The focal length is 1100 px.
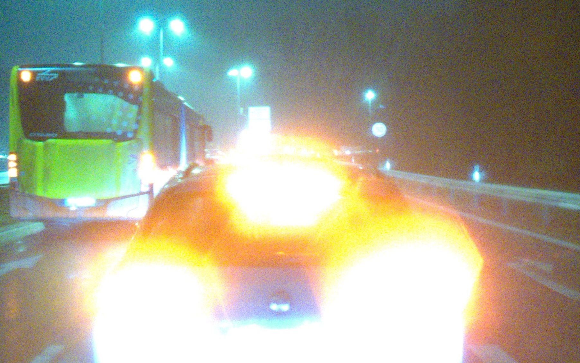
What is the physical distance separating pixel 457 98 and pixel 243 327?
182 ft

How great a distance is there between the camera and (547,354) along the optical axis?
867 cm

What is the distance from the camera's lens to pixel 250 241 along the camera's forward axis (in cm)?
480

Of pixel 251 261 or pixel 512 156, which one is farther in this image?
pixel 512 156

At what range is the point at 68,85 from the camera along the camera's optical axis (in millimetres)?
18616

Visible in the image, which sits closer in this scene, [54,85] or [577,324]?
[577,324]

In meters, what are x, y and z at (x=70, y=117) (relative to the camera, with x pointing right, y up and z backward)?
(-3.73, 1.07, -18.63)

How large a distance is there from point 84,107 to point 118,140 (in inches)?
32.0

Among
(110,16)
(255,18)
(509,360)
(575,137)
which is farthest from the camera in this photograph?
(110,16)

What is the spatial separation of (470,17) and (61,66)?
1317 inches

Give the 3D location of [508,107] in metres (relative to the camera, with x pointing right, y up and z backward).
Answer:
(9.28, 3.11, -46.55)

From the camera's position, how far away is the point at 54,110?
1874 cm

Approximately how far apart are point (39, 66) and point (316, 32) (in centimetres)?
1453

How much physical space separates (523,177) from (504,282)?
3287 cm

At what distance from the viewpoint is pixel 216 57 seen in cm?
470

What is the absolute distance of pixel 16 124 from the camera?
18636mm

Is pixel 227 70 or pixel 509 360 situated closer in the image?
pixel 227 70

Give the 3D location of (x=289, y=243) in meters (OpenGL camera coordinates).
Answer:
(0.00, -0.26, -4.74)

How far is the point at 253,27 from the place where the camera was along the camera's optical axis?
4.60 meters

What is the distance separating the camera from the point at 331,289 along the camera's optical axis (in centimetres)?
470

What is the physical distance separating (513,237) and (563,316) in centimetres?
1050

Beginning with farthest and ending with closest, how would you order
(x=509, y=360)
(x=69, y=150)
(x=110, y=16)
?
(x=110, y=16) → (x=69, y=150) → (x=509, y=360)

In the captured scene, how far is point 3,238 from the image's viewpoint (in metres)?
19.4
